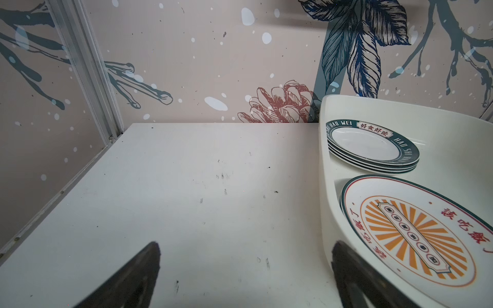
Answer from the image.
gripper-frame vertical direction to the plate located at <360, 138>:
down
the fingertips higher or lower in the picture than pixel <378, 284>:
higher
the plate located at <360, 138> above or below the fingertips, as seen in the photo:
above
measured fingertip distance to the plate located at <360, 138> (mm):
412
